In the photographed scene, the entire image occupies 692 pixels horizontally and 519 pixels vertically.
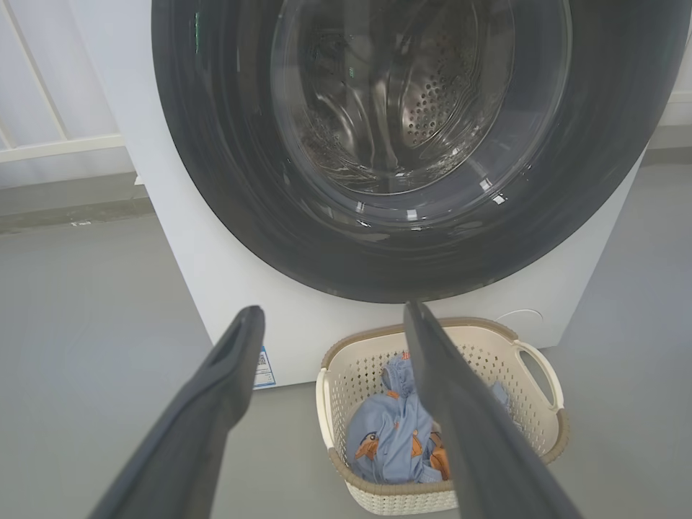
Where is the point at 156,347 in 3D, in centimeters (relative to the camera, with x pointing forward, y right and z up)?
(68.2, -36.6, -17.2)

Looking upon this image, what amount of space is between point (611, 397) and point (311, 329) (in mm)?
487

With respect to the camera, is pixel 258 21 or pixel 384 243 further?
pixel 384 243

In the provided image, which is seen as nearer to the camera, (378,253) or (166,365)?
(378,253)

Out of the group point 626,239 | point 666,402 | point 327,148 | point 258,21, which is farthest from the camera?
point 626,239

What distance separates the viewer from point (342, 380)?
0.51m

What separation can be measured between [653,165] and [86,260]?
180.5cm

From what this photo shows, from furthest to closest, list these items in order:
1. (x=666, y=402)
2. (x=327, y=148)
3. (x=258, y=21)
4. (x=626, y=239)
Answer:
1. (x=626, y=239)
2. (x=666, y=402)
3. (x=327, y=148)
4. (x=258, y=21)

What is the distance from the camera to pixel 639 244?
0.87 meters

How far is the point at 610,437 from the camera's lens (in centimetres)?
50.8

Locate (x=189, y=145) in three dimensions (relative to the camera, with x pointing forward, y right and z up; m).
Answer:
(0.327, -0.147, 0.106)

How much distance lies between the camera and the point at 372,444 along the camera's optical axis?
1.472ft

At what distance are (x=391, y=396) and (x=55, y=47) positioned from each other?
104.0cm

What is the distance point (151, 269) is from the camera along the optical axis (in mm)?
843

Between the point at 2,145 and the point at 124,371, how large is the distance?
75.3 centimetres

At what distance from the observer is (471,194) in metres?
0.43

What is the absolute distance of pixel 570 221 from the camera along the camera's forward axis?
0.39 m

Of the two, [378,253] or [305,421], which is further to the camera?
[305,421]

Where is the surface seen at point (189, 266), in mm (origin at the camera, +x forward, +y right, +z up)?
(444, -197, -9)

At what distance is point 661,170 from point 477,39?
1258mm

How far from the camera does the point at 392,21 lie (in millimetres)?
340

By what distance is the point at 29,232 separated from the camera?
0.98m

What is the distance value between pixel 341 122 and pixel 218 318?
31.5 cm
